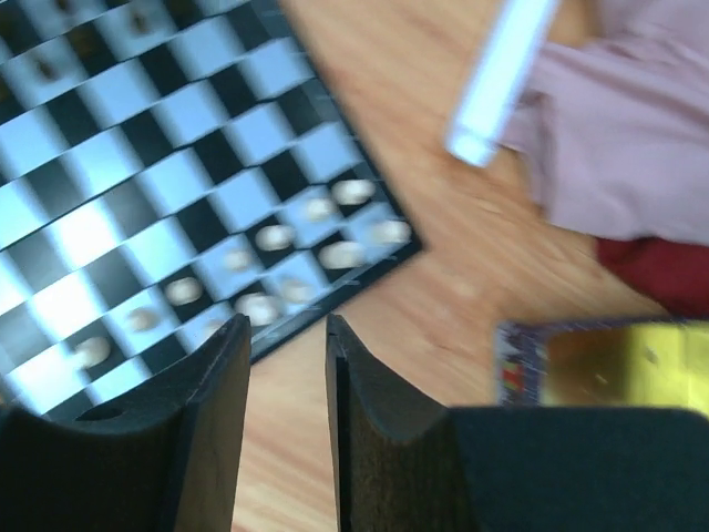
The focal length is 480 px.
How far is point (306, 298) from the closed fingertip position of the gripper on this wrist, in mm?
165

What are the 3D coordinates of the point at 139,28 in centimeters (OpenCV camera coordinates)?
(-13.5, -14.9, 28.4)

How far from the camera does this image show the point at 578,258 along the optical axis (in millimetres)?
394

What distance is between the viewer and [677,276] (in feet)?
1.280

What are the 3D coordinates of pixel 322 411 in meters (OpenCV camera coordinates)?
(-0.023, 0.102, 0.332)

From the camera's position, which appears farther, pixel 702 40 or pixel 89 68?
pixel 702 40

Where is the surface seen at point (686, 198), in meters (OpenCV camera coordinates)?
(0.226, -0.046, 0.348)

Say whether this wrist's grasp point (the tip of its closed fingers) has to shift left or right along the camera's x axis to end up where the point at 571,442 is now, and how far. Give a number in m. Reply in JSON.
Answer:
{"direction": "right", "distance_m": 0.035}

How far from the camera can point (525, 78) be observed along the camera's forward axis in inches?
14.37

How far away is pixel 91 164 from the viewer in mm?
275

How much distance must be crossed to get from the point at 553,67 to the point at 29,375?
0.415m

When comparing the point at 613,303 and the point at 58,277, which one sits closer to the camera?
the point at 58,277

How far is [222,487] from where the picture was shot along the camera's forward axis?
93 mm

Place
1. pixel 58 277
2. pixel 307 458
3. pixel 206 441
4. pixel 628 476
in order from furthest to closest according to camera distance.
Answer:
pixel 307 458 > pixel 58 277 > pixel 206 441 > pixel 628 476

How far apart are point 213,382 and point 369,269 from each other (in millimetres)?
243

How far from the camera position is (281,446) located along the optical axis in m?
0.323

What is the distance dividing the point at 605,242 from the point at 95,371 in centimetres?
37.8

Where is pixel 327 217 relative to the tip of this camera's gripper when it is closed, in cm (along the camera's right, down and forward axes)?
(0.2, -5.1, 17.0)

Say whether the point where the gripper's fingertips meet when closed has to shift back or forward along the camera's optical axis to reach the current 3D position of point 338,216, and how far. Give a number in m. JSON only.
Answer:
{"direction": "forward", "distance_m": 0.172}

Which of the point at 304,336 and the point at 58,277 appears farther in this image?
the point at 304,336

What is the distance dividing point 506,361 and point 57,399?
0.299m

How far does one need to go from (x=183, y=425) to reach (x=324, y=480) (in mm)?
293

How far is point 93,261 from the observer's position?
27.5cm

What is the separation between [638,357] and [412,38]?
12.14 inches

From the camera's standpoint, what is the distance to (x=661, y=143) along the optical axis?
346 millimetres

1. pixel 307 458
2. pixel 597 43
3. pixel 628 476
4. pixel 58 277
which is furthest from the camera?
pixel 597 43

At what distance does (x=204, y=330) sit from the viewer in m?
0.293
